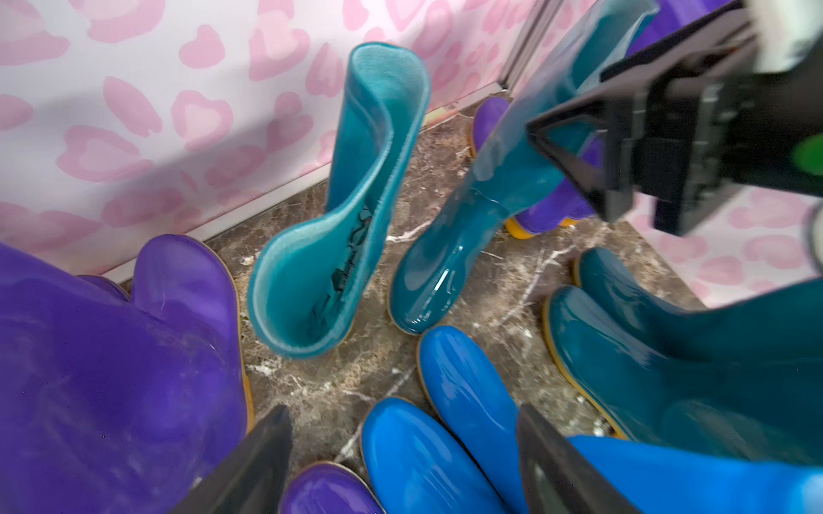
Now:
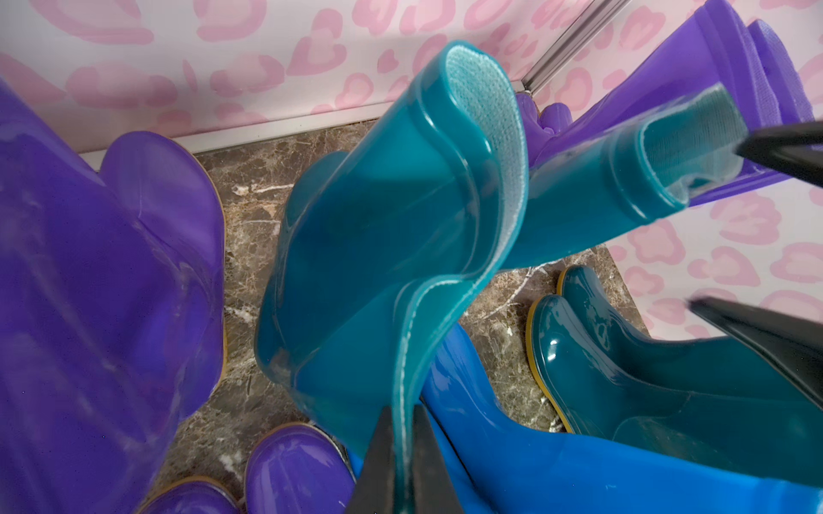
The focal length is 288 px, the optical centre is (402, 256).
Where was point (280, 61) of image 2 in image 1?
[258, 145]
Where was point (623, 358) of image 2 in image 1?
[661, 337]
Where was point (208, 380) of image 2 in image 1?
[231, 437]
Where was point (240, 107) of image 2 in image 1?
[237, 190]
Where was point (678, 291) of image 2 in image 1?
[725, 247]
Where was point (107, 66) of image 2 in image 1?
[126, 194]
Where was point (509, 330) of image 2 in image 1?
[528, 332]
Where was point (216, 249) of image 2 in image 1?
[230, 318]
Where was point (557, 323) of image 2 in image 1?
[573, 314]
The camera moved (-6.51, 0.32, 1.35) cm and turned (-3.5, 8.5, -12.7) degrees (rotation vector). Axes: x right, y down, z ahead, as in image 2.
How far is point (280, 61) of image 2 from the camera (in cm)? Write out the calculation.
Same point in image 1: (258, 145)
Lens distortion: small, but non-square pixels can throw off triangulation
Depth by eye: about 31.0 cm
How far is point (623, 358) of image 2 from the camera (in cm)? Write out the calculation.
Same point in image 1: (661, 337)
Lens distortion: small
With the camera's turn undone = (661, 337) rotated by (3.5, -8.5, 12.7) degrees = (570, 355)
Shift in x = 570 - 623 = -53 px
Pixels from centre = 570 - 402 = 168 px
Depth = (focal length * move right - pixels from centre * move ahead) / shift = (288 * (-6.51) - 168 * 1.35) / (-53) = (-1874.88 - 226.8) / (-53) = -2101.68 / (-53) = 39.7 cm
